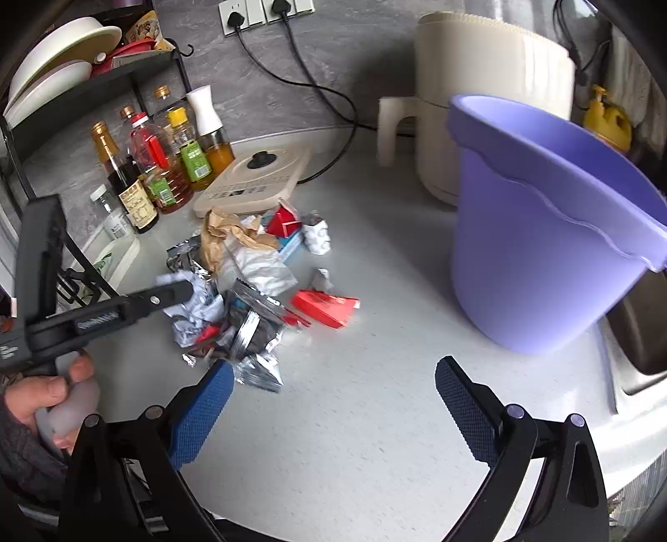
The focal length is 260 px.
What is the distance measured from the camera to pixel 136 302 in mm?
127

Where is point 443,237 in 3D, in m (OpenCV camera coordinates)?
(0.126, -0.055, 0.272)

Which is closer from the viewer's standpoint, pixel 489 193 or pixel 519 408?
pixel 519 408

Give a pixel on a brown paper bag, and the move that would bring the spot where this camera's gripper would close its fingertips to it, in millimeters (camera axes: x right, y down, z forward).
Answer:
(222, 234), offset (-106, -84, 95)

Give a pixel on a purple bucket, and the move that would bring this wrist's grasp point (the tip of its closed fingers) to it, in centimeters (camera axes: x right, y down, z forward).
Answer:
(542, 250), offset (10.3, -5.4, -3.4)

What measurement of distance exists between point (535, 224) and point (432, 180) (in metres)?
0.237

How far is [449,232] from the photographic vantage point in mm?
277

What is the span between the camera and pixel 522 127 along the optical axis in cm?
15.5

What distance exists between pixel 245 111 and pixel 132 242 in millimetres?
339

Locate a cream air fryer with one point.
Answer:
(480, 84)

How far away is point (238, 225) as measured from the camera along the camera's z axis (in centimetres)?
22.3

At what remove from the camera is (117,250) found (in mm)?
353

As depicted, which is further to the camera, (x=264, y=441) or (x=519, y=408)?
(x=264, y=441)

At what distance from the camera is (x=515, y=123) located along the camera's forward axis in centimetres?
15.4

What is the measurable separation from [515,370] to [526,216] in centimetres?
14.1

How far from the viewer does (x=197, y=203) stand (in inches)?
14.17

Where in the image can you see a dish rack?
(85, 87)

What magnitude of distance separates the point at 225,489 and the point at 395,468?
131 mm

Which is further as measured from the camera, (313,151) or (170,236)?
(313,151)

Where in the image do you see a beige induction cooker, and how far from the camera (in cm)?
[254, 179], 37.0 cm

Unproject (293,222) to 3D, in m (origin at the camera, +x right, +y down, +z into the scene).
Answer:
(-0.044, -0.069, 0.279)

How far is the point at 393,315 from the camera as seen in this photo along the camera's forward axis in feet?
0.721
